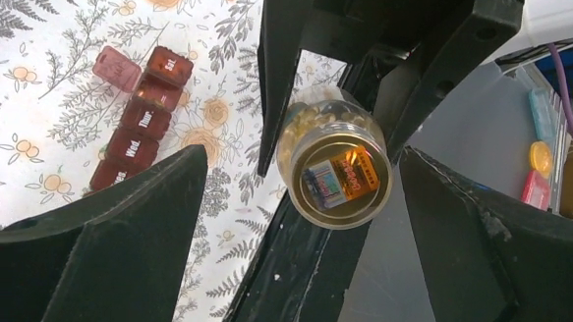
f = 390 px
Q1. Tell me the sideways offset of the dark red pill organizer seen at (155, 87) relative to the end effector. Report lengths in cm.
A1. Left 13.8 centimetres

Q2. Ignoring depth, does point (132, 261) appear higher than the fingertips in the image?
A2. No

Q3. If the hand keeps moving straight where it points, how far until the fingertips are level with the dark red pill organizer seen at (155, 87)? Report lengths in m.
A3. ~0.157 metres

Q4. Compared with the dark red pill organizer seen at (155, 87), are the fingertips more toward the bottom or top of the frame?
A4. Bottom

